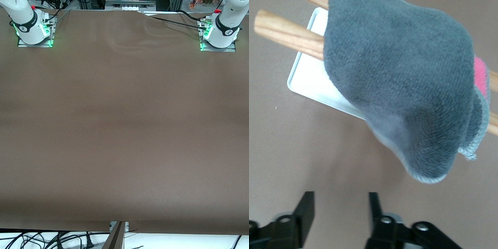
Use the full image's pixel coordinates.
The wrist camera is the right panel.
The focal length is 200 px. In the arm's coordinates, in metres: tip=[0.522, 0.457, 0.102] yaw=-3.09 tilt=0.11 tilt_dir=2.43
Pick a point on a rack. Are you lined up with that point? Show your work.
Rack: pixel (290, 35)
Going straight down, the gripper lands at: (340, 162)
Gap right in the picture ≈ -0.026 m
Gap up in the picture ≈ 0.121 m
Picture right, in the arm's axes = (cos(yaw), sin(yaw)) = (cos(-3.09), sin(-3.09)) = (-0.999, -0.052)
Picture up, in the arm's axes = (-sin(yaw), cos(yaw)) = (0.052, -0.999)
Move = gap right × picture right + gap up × picture up = -0.026 × (-0.999, -0.052) + 0.121 × (0.052, -0.999) = (0.032, -0.120) m
Goal = tip + move = (0.522, 0.457) + (0.032, -0.120) = (0.554, 0.337) m
Distance to move = √(0.032² + (-0.120)²) = 0.124 m
Lined up (within 0.02 m)? 0.124 ≥ 0.02, so no
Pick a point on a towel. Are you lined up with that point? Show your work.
Towel: pixel (404, 88)
Going straight down, the gripper lands at: (340, 162)
Gap right in the picture ≈ 0.030 m
Gap up in the picture ≈ 0.090 m
Picture right, in the arm's axes = (cos(yaw), sin(yaw)) = (cos(-3.09), sin(-3.09)) = (-0.999, -0.052)
Picture up, in the arm's axes = (-sin(yaw), cos(yaw)) = (0.052, -0.999)
Move = gap right × picture right + gap up × picture up = 0.030 × (-0.999, -0.052) + 0.090 × (0.052, -0.999) = (-0.025, -0.091) m
Goal = tip + move = (0.522, 0.457) + (-0.025, -0.091) = (0.497, 0.366) m
Distance to move = √((-0.025)² + (-0.091)²) = 0.094 m
Lined up (within 0.02 m)? 0.094 ≥ 0.02, so no
